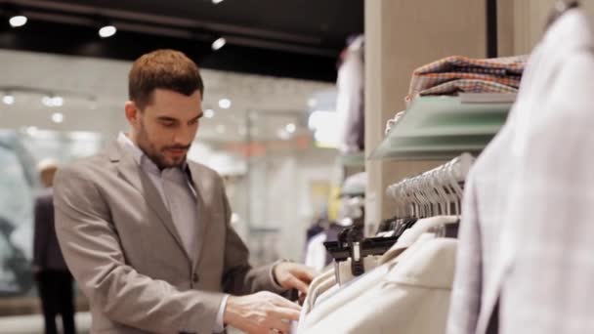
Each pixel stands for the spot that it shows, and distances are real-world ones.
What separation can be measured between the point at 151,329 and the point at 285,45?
4881mm

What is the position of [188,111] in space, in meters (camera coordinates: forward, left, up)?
(2.10, 0.31, 0.16)

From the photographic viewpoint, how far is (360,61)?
174 inches

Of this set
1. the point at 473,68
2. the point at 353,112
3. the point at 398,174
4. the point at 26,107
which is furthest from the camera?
the point at 26,107

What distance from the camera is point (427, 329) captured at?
1.12 meters

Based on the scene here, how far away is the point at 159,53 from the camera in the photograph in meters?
2.10

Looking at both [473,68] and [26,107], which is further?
[26,107]

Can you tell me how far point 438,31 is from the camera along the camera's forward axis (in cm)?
251

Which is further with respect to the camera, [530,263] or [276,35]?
[276,35]

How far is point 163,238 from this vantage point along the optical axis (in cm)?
205

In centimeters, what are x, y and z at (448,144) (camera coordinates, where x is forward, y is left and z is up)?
(205, -42, 6)

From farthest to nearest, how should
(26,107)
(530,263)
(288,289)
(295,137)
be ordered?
(295,137)
(26,107)
(288,289)
(530,263)

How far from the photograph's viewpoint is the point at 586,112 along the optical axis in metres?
0.69

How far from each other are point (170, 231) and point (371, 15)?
1.15m

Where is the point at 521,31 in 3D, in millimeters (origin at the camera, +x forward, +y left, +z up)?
(2273, -688, 415)

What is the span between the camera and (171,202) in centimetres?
218

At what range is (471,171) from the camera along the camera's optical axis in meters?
0.92

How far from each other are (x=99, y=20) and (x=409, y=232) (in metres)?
4.95

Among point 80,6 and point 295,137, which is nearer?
point 80,6

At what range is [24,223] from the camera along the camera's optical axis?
7.04 meters

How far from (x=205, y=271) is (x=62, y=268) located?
3.98 meters

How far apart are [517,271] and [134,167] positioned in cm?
155

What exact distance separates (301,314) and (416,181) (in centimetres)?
44
